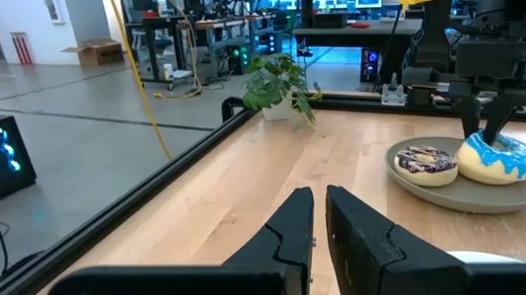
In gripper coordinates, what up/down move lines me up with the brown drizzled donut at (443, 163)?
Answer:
Shift 0.114 m down.
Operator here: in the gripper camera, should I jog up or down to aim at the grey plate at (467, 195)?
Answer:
Down, in the image.
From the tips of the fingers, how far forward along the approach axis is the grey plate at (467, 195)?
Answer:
0.241 m ahead.
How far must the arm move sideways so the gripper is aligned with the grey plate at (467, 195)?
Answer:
0.207 m right, roughly.
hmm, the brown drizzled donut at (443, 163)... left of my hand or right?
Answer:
For the brown drizzled donut at (443, 163), it's right.
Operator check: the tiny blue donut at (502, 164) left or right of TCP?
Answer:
The tiny blue donut at (502, 164)? right.
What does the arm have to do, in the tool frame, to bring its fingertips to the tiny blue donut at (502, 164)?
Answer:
Move 0.226 m right, 0.090 m down and 0.221 m forward.
